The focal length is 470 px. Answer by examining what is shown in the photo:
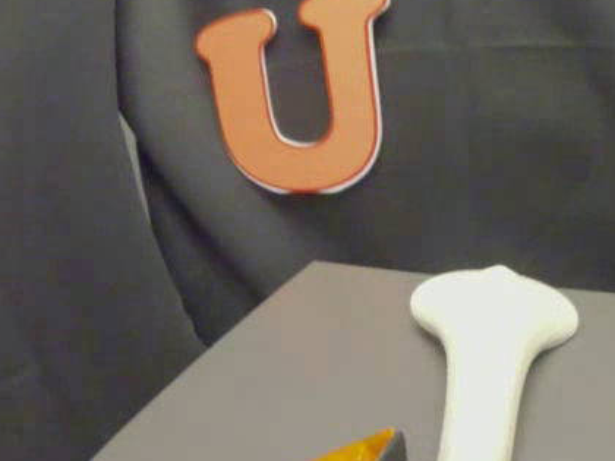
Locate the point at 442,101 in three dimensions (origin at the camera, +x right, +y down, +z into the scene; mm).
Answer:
(129, -151, 452)

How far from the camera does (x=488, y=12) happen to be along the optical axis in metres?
0.395

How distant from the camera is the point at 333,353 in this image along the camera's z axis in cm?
28.6

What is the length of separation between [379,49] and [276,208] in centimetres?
25.3

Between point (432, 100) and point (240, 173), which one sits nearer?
point (432, 100)

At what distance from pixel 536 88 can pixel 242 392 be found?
39.5 centimetres

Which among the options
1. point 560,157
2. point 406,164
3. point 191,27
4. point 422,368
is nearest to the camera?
point 422,368

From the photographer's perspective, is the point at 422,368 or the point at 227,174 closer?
the point at 422,368

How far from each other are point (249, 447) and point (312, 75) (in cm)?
42.7

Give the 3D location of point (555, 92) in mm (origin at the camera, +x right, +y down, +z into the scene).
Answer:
(226, -158, 392)

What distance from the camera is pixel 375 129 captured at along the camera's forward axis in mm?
493

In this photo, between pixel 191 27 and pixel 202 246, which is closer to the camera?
pixel 191 27

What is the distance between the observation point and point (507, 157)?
440 millimetres

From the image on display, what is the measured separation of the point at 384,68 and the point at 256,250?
0.312 m

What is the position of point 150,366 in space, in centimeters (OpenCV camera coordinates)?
(-27.7, 22.9, 70.2)

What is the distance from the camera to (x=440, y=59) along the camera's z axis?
43.7 cm

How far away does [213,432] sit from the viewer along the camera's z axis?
236 mm

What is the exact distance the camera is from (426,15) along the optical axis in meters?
0.426

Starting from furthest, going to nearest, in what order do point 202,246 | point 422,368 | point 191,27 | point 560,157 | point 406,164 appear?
point 202,246 → point 191,27 → point 406,164 → point 560,157 → point 422,368

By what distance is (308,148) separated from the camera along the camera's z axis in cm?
53.9

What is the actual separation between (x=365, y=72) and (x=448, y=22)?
10.4 centimetres

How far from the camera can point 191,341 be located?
0.764 meters

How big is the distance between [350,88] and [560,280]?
0.336 meters
